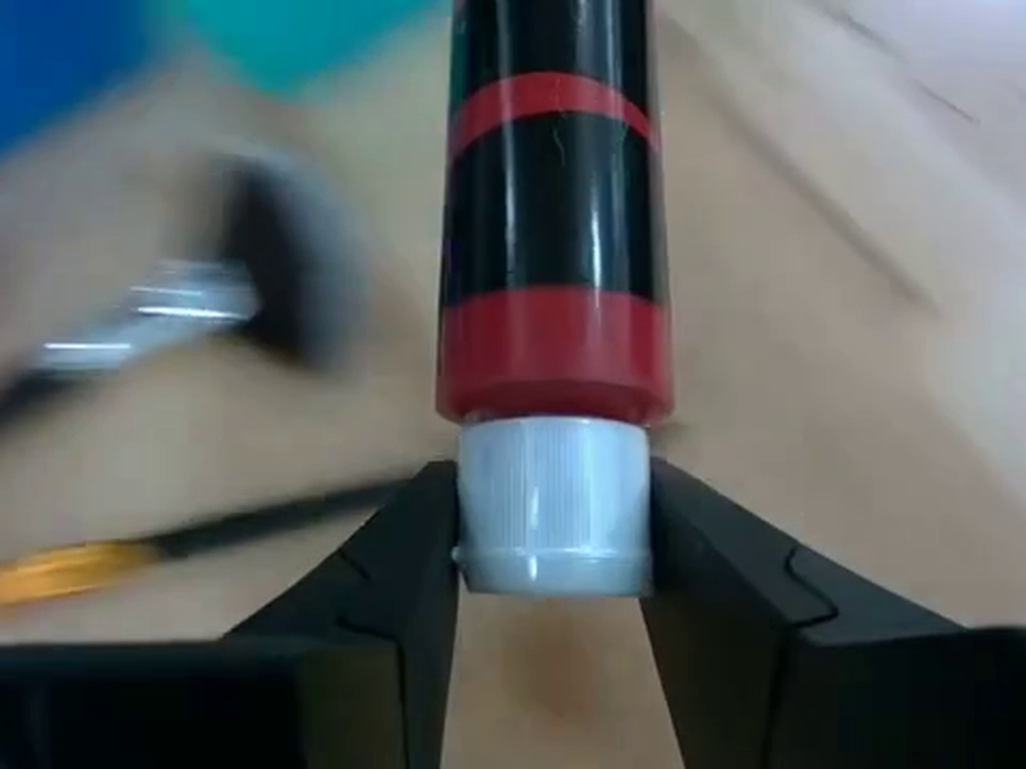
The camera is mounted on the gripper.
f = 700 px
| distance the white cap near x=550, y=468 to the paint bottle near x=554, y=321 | 0.02m |
